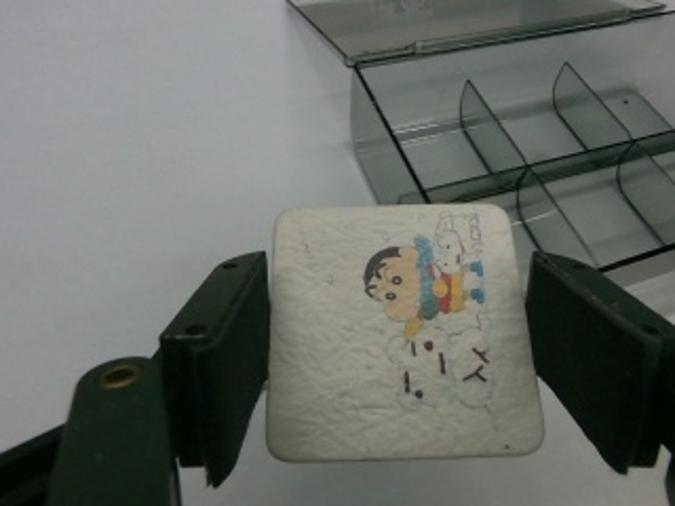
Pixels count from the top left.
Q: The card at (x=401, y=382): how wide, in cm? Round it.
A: Around 5cm
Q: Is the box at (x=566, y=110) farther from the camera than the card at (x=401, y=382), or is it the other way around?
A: The box
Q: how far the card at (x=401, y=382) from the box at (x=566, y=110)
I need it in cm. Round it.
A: Around 22cm
